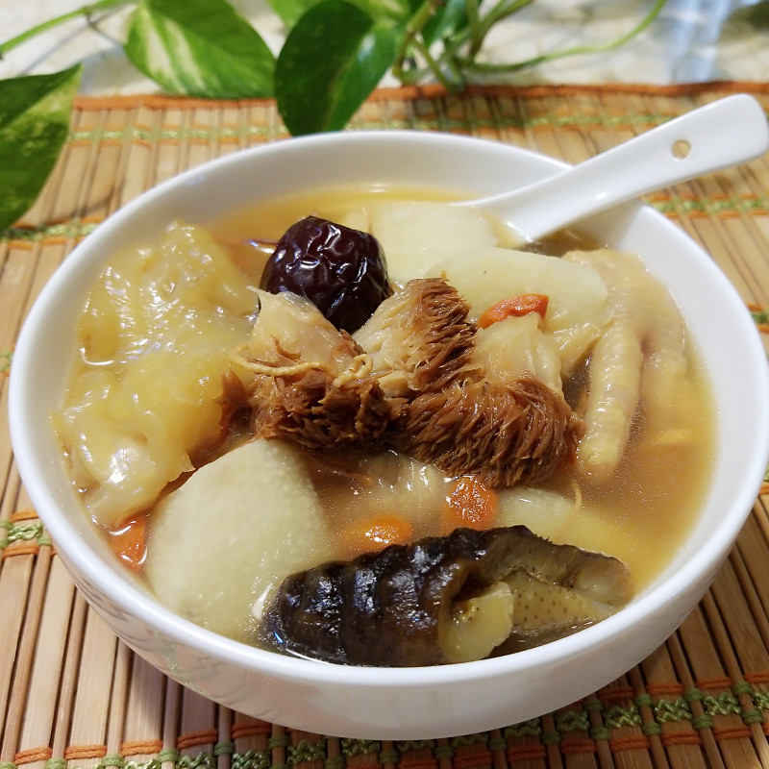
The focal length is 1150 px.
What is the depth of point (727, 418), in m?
0.247
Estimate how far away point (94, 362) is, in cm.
25.3
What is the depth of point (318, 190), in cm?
30.2
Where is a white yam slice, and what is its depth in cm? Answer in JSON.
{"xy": [235, 536], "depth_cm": 22.0}
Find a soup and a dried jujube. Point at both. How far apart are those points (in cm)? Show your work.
Soup: at (405, 444), depth ≈ 23.8 cm
Dried jujube: at (330, 270), depth ≈ 25.2 cm
Gap across the image ≈ 4.1 cm
Depth gap = 25.2 − 23.8 = 1.4 cm
Straight-line distance = √(gap across the image² + depth gap²) = √(4.1² + 1.4²) = 4.3 cm
